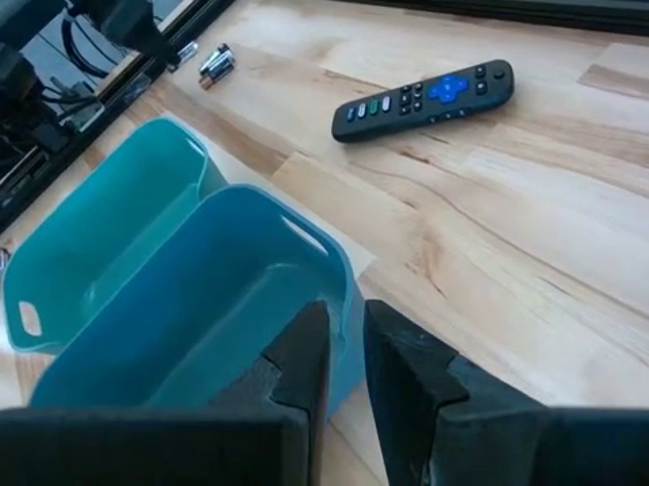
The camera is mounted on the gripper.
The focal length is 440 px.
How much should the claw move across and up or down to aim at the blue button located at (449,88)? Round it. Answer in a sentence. Adjust 10 cm right and 5 cm up.
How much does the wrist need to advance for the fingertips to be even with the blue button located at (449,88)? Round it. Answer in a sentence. The blue button located at (449,88) is 25 cm ahead.
